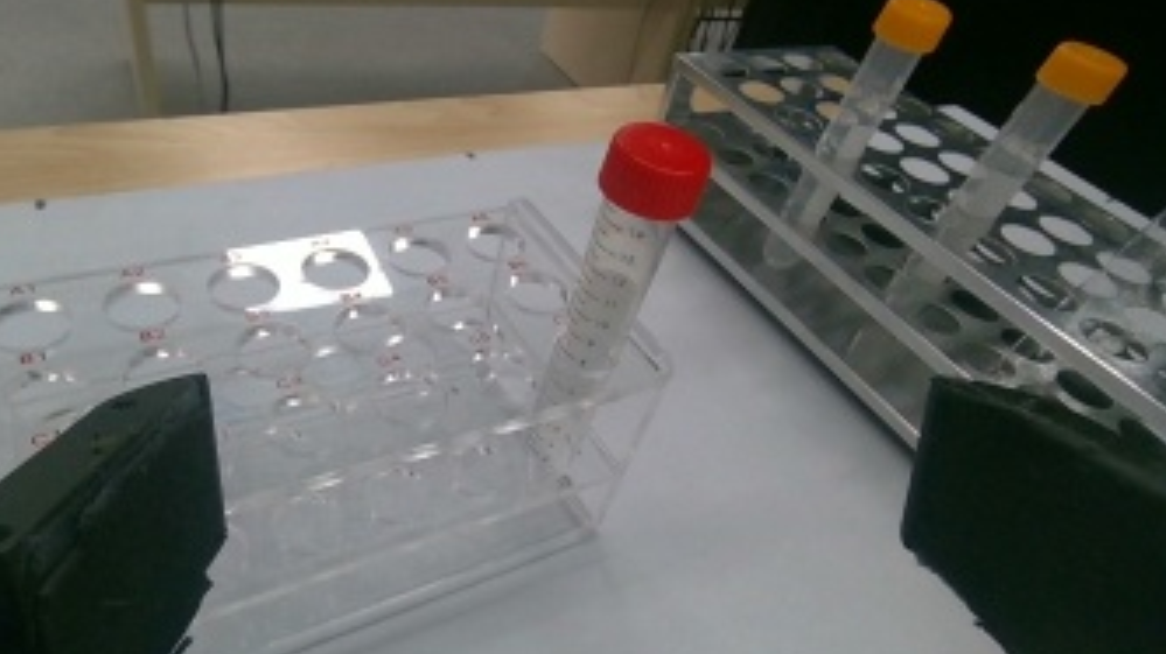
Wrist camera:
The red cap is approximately 2 cm in width.
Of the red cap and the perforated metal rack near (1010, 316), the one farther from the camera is the perforated metal rack.
